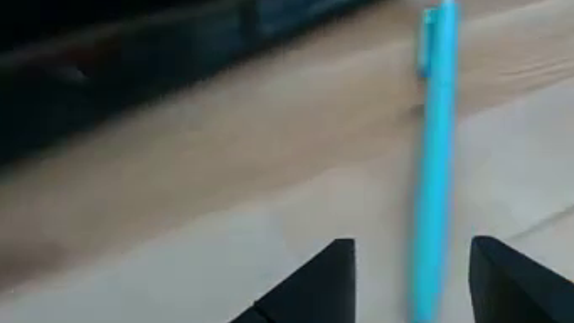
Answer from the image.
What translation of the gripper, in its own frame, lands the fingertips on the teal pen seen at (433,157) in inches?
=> 0.4 inches to the right, then 0.1 inches up, then 2.4 inches forward
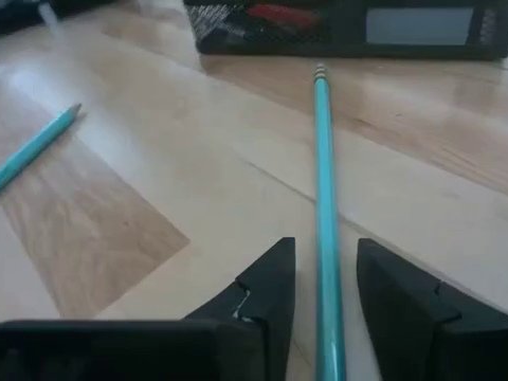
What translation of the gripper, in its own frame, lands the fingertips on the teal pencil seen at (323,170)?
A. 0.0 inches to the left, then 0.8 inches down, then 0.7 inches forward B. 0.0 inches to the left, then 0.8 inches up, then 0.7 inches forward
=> B
